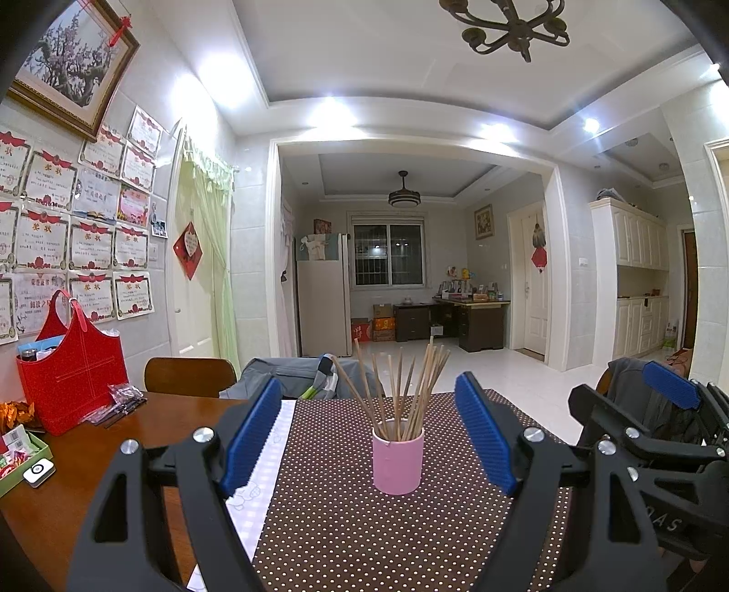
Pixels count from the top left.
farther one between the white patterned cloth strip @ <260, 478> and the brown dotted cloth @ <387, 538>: white patterned cloth strip
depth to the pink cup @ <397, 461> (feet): 1.2
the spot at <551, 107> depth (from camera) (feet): 5.4
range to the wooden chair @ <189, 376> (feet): 2.9
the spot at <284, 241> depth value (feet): 9.7
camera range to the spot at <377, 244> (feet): 16.4
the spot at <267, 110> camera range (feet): 5.9
